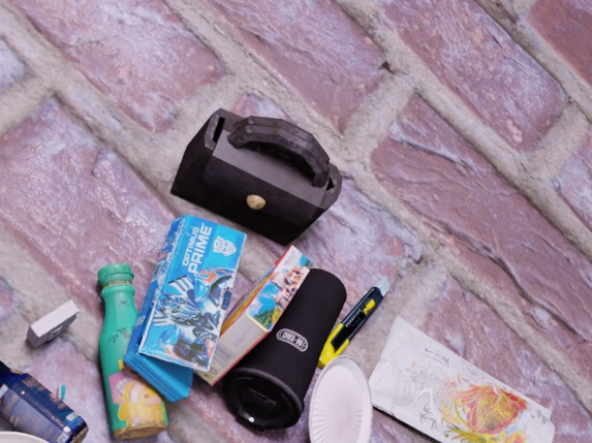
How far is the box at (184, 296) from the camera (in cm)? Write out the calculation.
Edges: (216, 222), (159, 393)
Physical size: about 21.8 cm
Size in the image = sqrt((216 - 159)^2 + (393 - 222)^2) = 180 px
Focal length: about 950 px
Distance from the camera = focal length * physical size / size in the image = 950 * 21.8 / 180 = 115.1 cm
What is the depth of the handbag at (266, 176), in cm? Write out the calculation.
Edges: (191, 139), (333, 204)
Physical size: about 20.2 cm
Size in the image = sqrt((333 - 191)^2 + (204 - 139)^2) = 156 px
Distance from the camera = focal length * physical size / size in the image = 950 * 20.2 / 156 = 123.0 cm
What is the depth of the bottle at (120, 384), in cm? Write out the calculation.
Edges: (111, 264), (141, 438)
Physical size: about 21.4 cm
Size in the image = sqrt((141 - 111)^2 + (438 - 264)^2) = 177 px
Distance from the camera = focal length * physical size / size in the image = 950 * 21.4 / 177 = 114.9 cm
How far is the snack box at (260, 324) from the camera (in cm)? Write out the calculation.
Edges: (308, 258), (199, 376)
Physical size: about 19.8 cm
Size in the image = sqrt((308 - 199)^2 + (376 - 258)^2) = 161 px
Distance from the camera = focal length * physical size / size in the image = 950 * 19.8 / 161 = 116.8 cm
